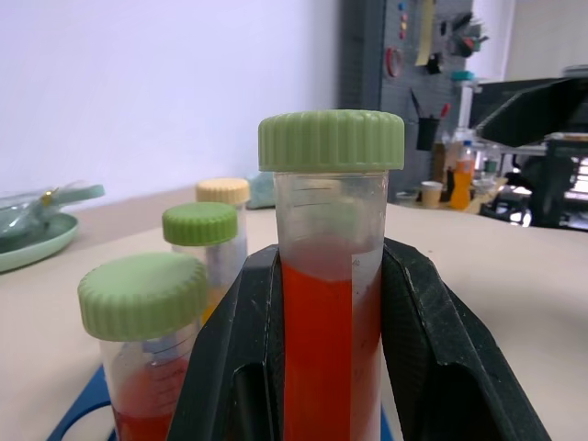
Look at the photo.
Operator: Can you tell how far the point at (x=289, y=189) is from the camera?
A. 4.5 cm
B. 8.0 cm
Robot: B. 8.0 cm
Operator: Looking at this photo, what's the depth of the point at (x=337, y=163)?
A. 13.4 cm
B. 7.2 cm
Robot: B. 7.2 cm
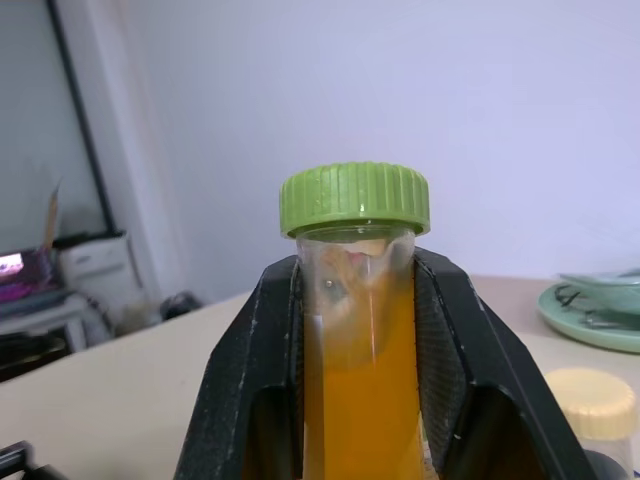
Operator: Can you tell how far the point at (x=414, y=456) is from the camera?
A. 3.9 cm
B. 1.9 cm
C. 8.1 cm
Robot: C. 8.1 cm
Operator: Looking at this photo, what's the depth of the point at (x=315, y=411)?
A. 8.0 cm
B. 12.4 cm
C. 5.2 cm
D. 19.1 cm
Robot: A. 8.0 cm
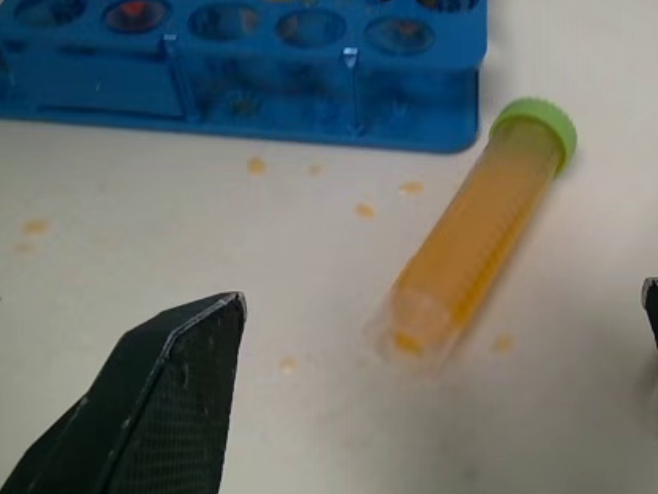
Operator: Can you tell how far the point at (x=448, y=228) is from the camera?
A. 21.5 cm
B. 35.7 cm
Robot: A. 21.5 cm
Operator: Looking at this photo, what's the depth of the point at (x=272, y=127)?
A. 27.3 cm
B. 15.6 cm
Robot: A. 27.3 cm
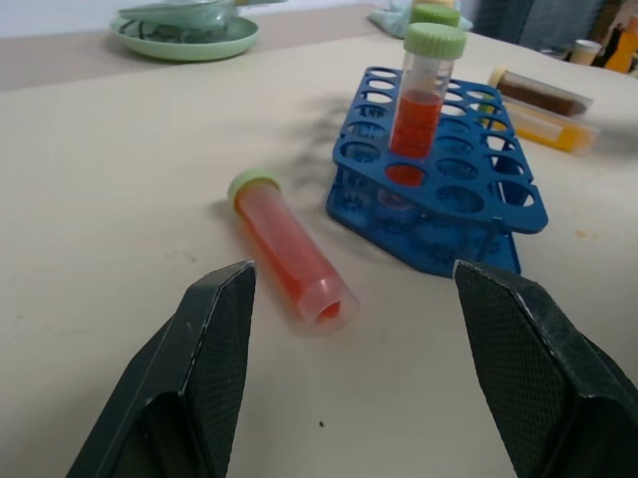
Operator: Can you tell how far the point at (x=559, y=129) is from the camera?
A. 22.2 cm
B. 38.3 cm
Robot: B. 38.3 cm
Operator: Looking at this photo, what's the depth of the point at (x=283, y=242)?
A. 40.2 cm
B. 21.2 cm
Robot: B. 21.2 cm
